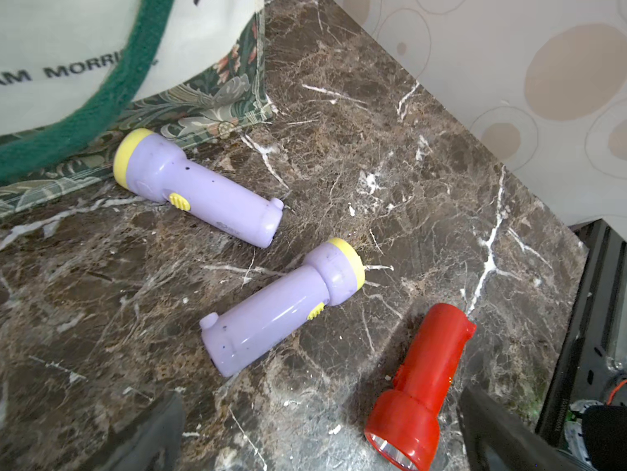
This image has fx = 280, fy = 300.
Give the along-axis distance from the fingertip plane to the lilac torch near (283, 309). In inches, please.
3.5
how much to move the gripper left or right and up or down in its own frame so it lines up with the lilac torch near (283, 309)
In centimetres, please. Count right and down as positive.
-2.5, 3.3
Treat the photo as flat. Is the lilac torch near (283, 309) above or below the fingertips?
above
